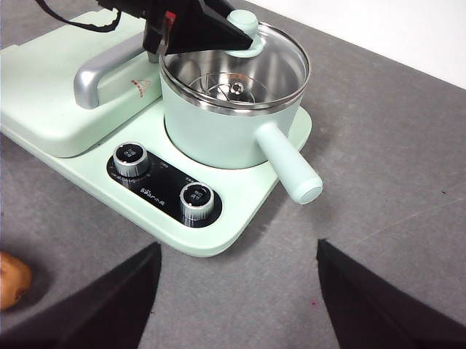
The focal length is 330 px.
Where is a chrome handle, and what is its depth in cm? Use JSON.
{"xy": [88, 76], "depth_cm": 33.7}
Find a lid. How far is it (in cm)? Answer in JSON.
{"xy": [269, 79], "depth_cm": 38.8}
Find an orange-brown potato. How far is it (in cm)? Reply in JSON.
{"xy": [15, 273], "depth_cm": 29.0}
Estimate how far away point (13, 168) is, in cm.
39.8
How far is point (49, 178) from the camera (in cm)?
39.5
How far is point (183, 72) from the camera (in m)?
0.375
